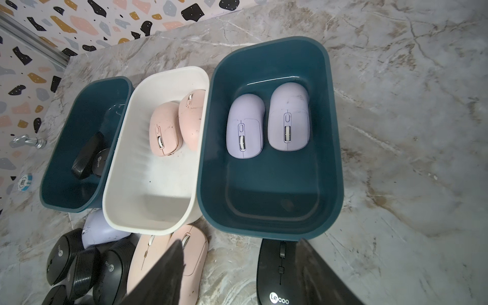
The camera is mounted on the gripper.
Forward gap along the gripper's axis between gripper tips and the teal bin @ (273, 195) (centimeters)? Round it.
13

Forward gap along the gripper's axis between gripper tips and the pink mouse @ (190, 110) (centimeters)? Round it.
23

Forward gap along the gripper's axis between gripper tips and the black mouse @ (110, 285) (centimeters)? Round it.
8

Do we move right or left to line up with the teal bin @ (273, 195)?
right

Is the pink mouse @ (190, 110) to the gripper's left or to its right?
left

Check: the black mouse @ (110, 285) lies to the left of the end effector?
yes

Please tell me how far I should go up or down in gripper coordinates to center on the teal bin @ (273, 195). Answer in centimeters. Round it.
down 7

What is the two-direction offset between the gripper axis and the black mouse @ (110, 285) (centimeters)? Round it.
left 20 and down 19

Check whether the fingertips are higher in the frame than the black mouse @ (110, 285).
yes

